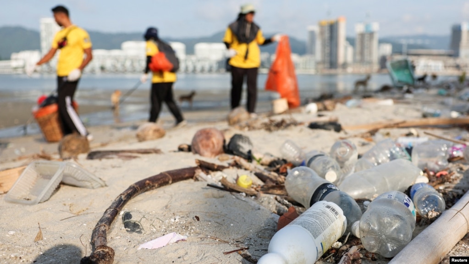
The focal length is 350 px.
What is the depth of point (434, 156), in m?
3.28
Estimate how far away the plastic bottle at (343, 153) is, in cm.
304.7
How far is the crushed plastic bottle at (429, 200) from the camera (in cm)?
217.8
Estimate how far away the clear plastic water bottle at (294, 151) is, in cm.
349.2
